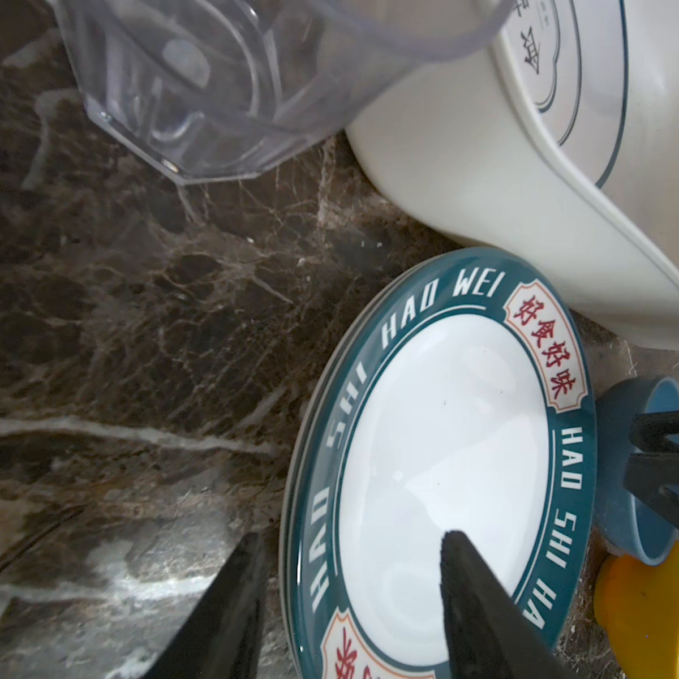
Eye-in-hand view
When adding a border on one side to centre the plate seen at (445, 439), which side gets the border, right or left?
right
Which side of the frame should the arm head for if it wants to avoid the plate seen at (445, 439): right or left?
left
